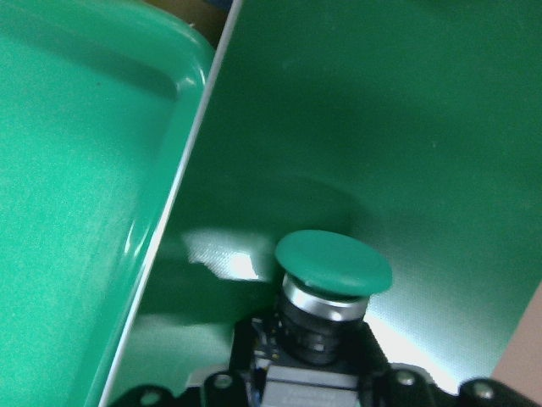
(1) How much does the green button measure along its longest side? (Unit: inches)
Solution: ~1.6 inches.
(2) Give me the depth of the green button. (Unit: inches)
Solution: ~5.2 inches.
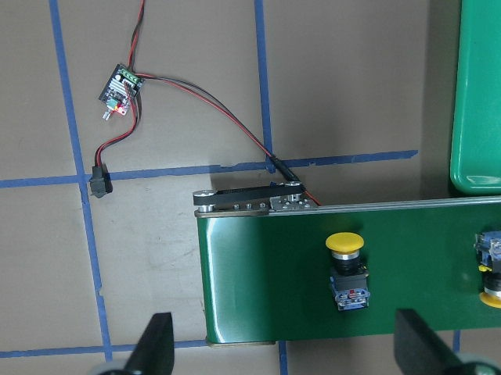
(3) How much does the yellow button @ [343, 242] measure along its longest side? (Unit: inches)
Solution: ~1.6 inches.
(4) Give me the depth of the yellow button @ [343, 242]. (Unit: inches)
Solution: ~15.2 inches.
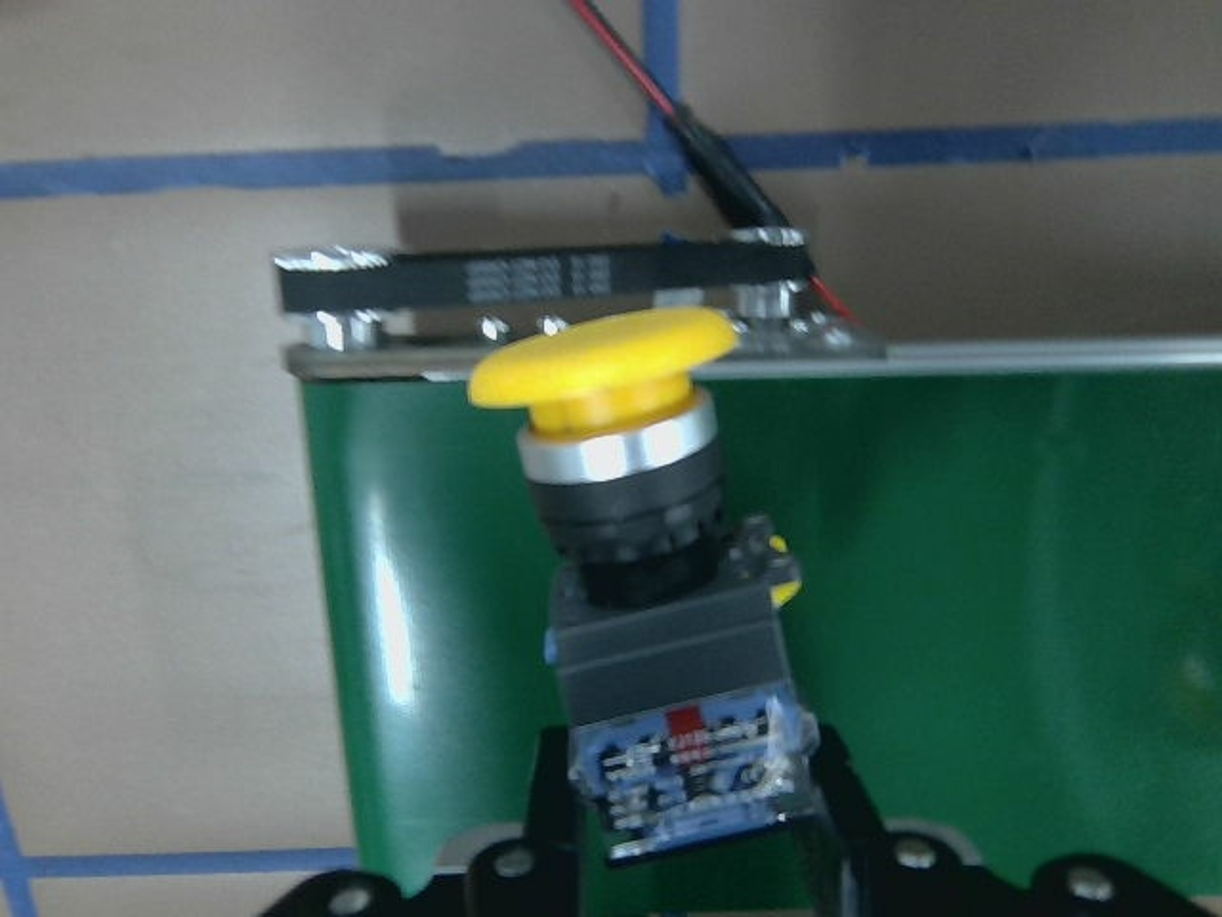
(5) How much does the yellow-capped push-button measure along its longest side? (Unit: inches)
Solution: ~1.7 inches.
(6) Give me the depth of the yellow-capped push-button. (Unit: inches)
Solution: ~5.2 inches.
